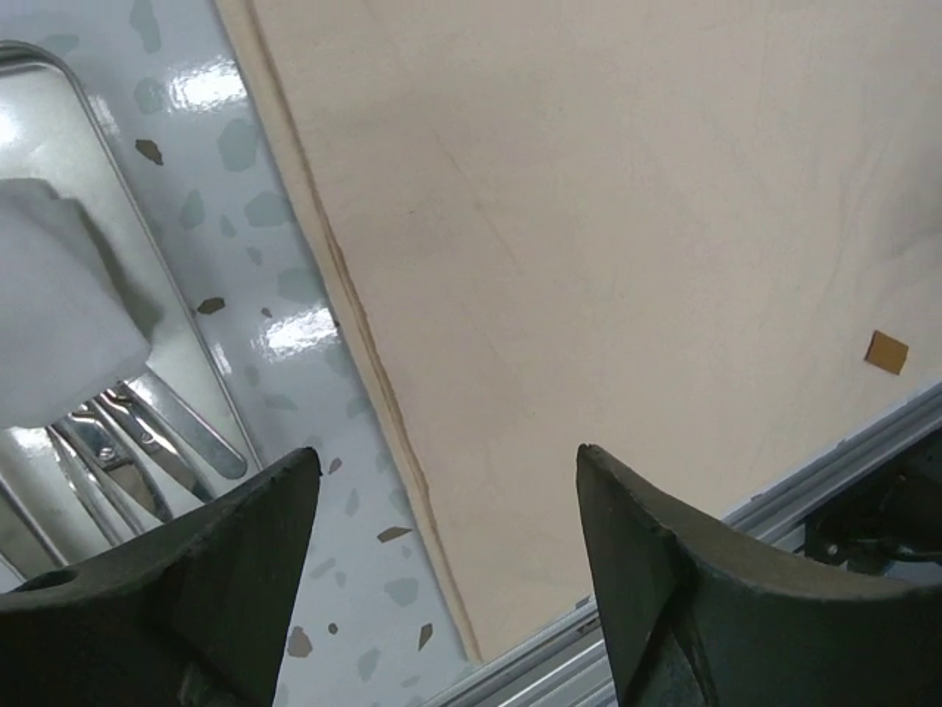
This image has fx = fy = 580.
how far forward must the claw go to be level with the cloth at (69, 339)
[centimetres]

5.0

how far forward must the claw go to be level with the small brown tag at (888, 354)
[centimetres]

21.8

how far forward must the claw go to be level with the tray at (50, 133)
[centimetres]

10.1

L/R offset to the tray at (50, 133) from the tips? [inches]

5.3 to the left

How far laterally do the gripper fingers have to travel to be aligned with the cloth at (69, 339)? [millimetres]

128 to the left

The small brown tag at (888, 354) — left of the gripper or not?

No.

